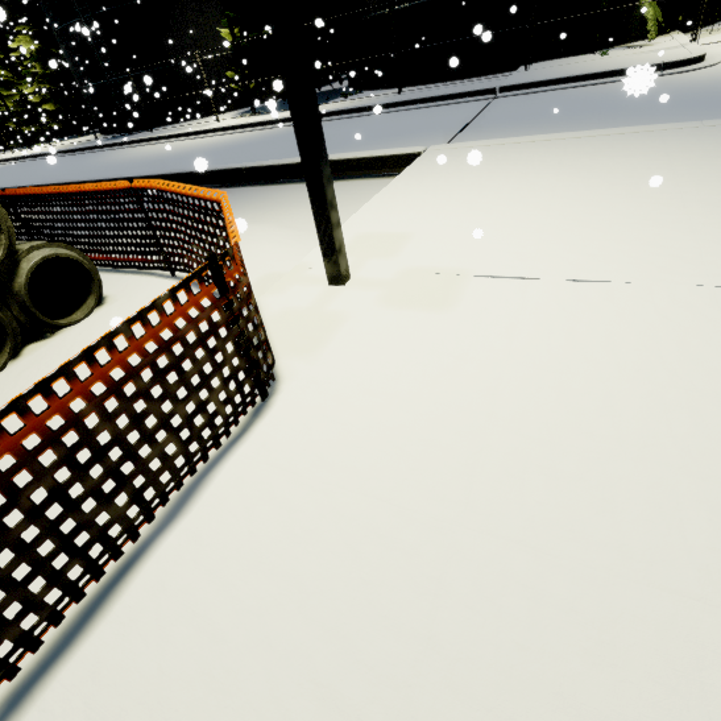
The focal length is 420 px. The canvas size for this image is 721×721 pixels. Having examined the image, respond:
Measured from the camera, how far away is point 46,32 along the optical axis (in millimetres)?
30029

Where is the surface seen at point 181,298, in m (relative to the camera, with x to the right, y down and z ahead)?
(-2.15, -0.75, 4.95)

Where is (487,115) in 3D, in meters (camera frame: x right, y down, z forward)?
(3.41, -6.65, 11.39)

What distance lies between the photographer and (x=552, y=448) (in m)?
2.33

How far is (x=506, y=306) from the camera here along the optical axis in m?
3.46

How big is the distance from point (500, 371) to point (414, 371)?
568 millimetres

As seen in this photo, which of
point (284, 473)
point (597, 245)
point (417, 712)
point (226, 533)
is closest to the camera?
point (417, 712)

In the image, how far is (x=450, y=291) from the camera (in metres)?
3.77

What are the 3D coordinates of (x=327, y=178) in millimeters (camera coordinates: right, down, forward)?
(-293, -1594, 3635)

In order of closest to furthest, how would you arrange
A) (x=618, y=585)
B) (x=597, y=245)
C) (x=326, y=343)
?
(x=618, y=585) → (x=326, y=343) → (x=597, y=245)

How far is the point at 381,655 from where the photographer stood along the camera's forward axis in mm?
1685

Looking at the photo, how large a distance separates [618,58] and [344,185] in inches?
458

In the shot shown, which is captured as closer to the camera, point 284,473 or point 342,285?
point 284,473

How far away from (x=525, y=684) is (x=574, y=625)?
0.29 meters

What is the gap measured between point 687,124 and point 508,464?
24.1 feet

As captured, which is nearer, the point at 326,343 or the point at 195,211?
the point at 326,343

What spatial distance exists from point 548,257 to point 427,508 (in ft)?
9.48

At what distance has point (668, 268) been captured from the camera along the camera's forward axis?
3543 mm

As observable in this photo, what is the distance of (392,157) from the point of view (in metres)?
8.53

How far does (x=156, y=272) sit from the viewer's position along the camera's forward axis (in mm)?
5792

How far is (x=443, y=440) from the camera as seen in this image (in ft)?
8.07

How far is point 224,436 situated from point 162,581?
924mm

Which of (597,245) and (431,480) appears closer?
(431,480)
